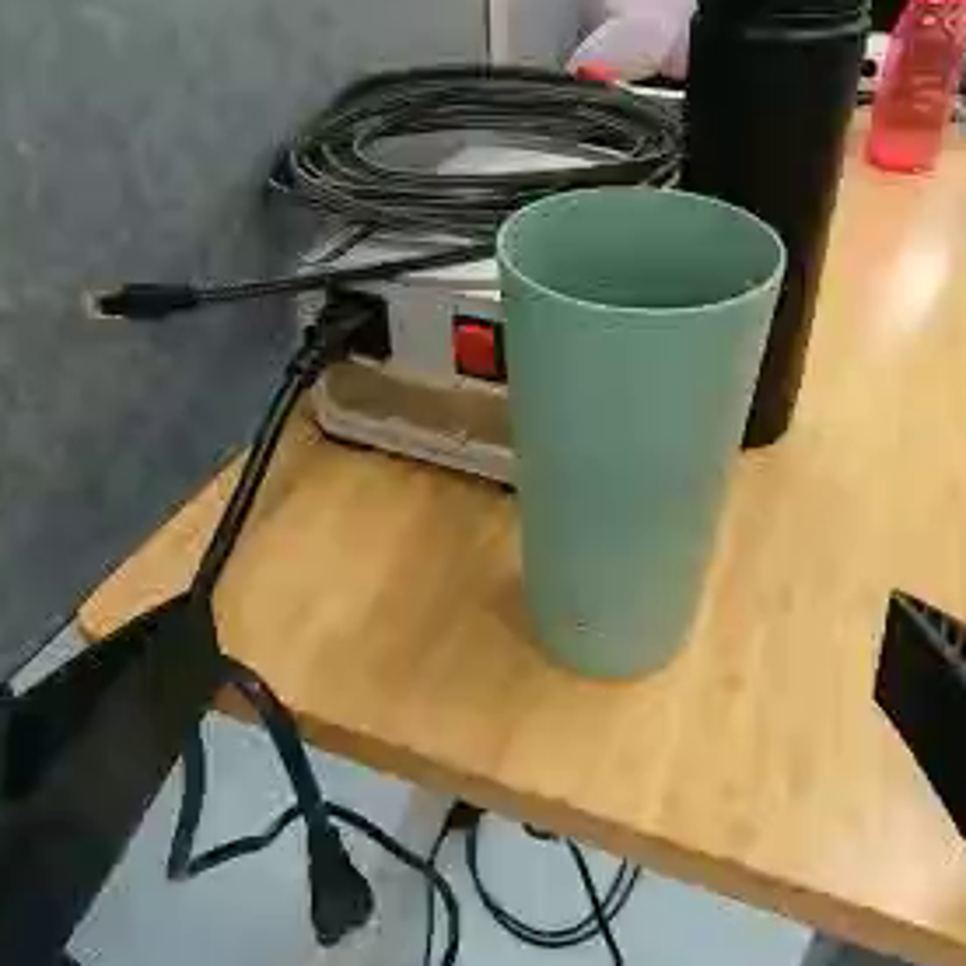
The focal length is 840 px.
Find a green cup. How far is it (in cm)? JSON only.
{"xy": [628, 460], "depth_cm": 25.5}
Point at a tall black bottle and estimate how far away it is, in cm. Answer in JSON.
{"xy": [775, 180], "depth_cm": 35.9}
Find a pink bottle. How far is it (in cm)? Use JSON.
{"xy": [925, 71], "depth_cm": 74.0}
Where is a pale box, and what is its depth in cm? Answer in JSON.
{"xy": [428, 411], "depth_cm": 40.9}
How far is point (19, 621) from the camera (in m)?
0.378
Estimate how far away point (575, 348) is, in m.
0.235
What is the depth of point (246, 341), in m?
0.493
